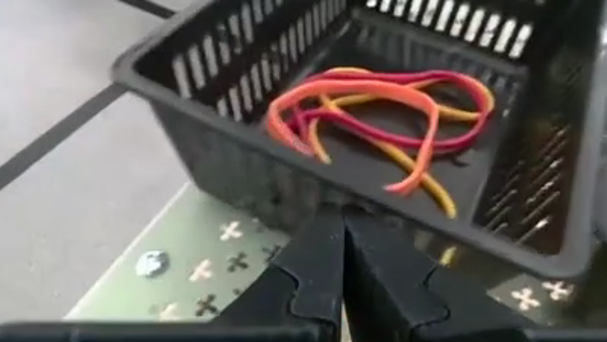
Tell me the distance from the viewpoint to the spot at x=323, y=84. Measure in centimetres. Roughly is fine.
I'd estimate 20 centimetres.
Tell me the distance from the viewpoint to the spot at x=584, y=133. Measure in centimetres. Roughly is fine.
I'd estimate 13 centimetres.
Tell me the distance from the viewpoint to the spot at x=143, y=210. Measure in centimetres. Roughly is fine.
I'd estimate 135 centimetres.
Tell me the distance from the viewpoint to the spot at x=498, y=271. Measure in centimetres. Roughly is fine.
I'd estimate 11 centimetres.
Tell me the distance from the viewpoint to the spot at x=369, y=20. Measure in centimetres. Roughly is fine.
I'd estimate 24 centimetres.
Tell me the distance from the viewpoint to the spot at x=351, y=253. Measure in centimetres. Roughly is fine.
I'd estimate 9 centimetres.
